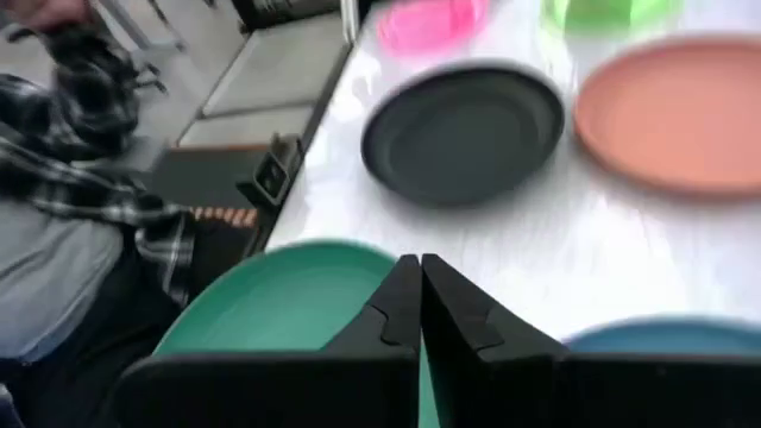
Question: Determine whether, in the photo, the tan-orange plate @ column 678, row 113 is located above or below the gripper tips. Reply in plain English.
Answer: In the photo, the tan-orange plate @ column 678, row 113 is above the gripper tips.

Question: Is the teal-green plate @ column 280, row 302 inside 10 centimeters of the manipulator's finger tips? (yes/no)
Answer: No.

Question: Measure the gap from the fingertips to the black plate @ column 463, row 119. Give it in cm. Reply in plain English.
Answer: About 34.4 centimeters from the black plate @ column 463, row 119.

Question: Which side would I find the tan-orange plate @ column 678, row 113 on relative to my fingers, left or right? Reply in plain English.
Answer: Right, as far as I can tell.

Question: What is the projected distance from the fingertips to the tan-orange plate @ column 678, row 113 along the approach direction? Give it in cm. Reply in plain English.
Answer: Still 25.3 centimeters.

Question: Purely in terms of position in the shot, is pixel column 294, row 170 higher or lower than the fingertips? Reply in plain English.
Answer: Pixel column 294, row 170 is higher in the shot.

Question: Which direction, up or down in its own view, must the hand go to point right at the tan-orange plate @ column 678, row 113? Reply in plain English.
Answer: Up from the camera's view.

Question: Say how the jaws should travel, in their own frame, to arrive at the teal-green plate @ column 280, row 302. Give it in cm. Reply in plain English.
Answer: You'd move 10.5 centimeters to the left, 14.0 centimeters down and 20.1 centimeters forward.

